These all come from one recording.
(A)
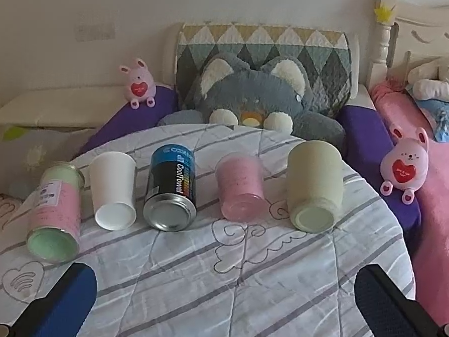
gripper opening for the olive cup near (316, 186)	2.8 inches
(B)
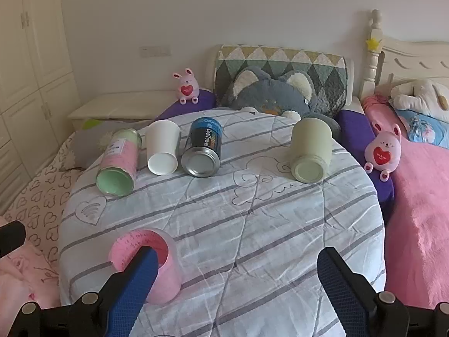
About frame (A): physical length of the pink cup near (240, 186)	3.4 inches
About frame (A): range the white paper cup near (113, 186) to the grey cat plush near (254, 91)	27.8 inches
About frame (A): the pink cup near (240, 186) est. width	2.1 inches
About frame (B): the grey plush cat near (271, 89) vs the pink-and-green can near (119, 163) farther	The grey plush cat
